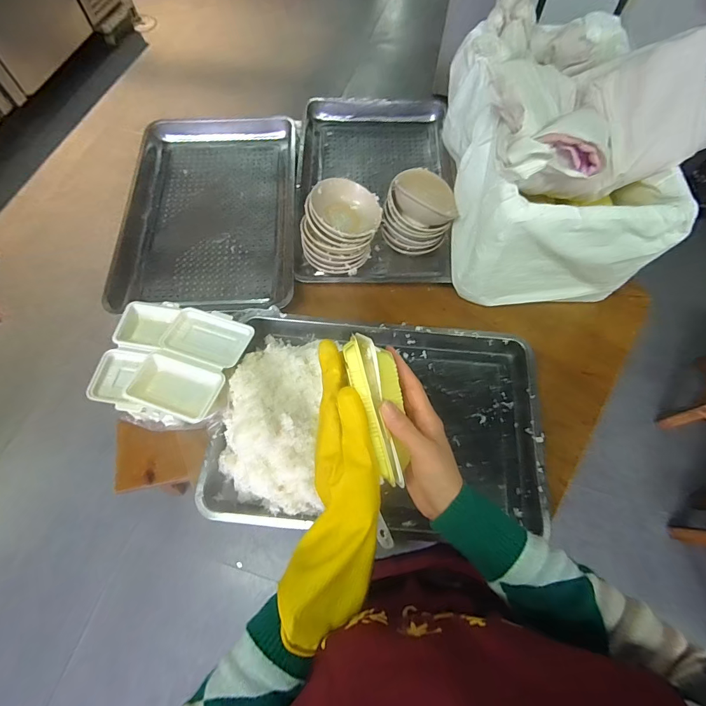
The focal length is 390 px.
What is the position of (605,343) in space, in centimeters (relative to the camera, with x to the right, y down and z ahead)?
(55.0, -2.0, 84.2)

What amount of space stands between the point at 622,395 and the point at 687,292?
2.252 feet

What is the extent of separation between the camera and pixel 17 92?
6.495 ft

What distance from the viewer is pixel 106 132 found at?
88.21 inches

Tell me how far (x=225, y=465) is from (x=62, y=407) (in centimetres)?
140.2

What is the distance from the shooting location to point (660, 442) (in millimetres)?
1566

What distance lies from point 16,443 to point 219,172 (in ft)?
4.939

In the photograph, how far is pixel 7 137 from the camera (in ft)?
6.577

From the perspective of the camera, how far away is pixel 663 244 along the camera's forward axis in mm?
677

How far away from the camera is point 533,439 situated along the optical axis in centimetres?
71.3

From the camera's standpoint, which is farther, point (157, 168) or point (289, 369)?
point (157, 168)

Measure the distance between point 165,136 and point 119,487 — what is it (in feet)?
3.069

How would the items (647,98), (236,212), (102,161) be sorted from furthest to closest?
(102,161), (236,212), (647,98)

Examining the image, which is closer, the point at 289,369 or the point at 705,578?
the point at 289,369

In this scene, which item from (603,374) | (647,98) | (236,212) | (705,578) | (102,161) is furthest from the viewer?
(102,161)

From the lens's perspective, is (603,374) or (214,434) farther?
(603,374)

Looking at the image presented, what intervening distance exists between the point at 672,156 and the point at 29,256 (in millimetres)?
2321

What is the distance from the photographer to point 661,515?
1.488 metres

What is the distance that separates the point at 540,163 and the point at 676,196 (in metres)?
0.277

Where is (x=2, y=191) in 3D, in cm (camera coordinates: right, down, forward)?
(-182.9, -84.4, 201.3)

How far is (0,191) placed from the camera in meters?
2.011

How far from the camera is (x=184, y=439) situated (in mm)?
1132

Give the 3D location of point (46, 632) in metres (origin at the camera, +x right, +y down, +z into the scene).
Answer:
(-1.066, 0.971, 1.341)
